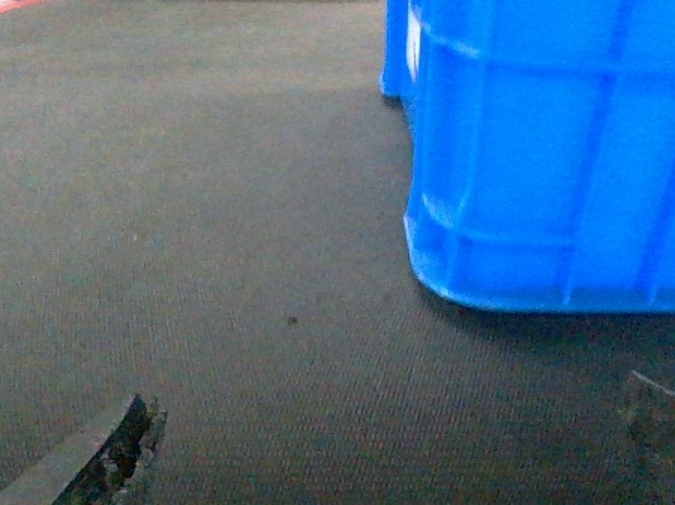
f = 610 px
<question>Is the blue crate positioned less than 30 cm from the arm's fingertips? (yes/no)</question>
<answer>Yes</answer>
